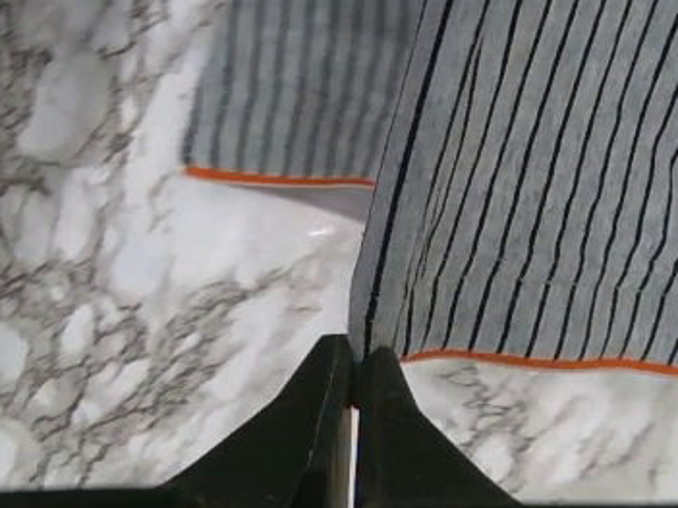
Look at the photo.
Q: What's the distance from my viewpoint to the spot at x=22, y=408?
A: Around 27.7 centimeters.
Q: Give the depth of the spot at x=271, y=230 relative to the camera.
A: Its depth is about 24.0 centimeters.
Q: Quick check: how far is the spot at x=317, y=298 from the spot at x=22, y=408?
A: Best guess: 11.9 centimeters.
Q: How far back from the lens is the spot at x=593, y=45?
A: That's 20.1 centimeters.
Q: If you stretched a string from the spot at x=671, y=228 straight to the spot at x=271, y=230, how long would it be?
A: approx 12.0 centimeters
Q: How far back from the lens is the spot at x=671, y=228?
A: 21.2 centimeters or so.
